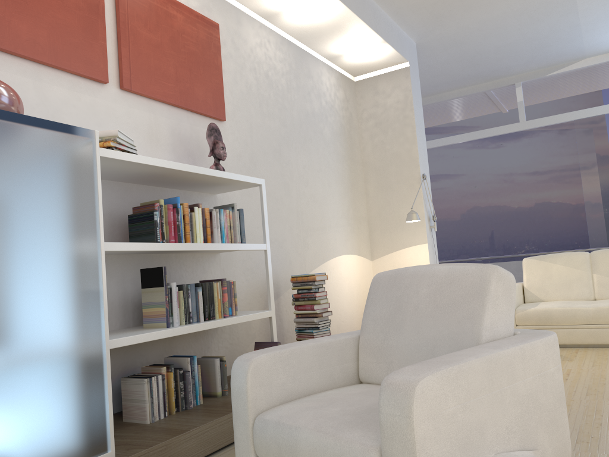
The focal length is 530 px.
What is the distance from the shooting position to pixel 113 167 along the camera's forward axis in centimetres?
283

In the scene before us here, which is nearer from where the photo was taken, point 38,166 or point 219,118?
point 38,166

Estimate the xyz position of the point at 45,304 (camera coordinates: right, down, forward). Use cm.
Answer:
(-98, 29, 200)

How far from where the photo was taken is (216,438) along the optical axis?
8.79 ft

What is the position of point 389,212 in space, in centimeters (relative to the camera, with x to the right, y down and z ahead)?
(101, -19, 627)

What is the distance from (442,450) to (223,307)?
2112mm

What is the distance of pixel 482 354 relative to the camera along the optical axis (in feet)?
5.25

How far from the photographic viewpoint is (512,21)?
616 centimetres

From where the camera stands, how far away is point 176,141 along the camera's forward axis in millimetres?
3700

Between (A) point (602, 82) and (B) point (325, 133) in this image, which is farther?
(A) point (602, 82)

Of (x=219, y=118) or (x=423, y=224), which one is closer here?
(x=219, y=118)

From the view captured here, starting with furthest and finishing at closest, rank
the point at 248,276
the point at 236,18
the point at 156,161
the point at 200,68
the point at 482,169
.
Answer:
the point at 482,169
the point at 236,18
the point at 248,276
the point at 200,68
the point at 156,161

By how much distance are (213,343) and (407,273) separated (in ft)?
6.57

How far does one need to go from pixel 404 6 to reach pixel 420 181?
189 cm

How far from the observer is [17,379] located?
6.17 ft

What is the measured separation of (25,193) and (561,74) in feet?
26.1

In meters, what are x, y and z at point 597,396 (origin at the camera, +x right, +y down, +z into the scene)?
(1.73, 0.99, 3.12)

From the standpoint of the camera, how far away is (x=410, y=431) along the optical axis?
4.47ft

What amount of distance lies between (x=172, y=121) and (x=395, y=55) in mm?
3244

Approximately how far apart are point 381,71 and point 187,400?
4734 millimetres

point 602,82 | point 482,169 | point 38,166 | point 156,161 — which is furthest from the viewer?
point 482,169

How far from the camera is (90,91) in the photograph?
3120mm

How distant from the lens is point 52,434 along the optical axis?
1.97m
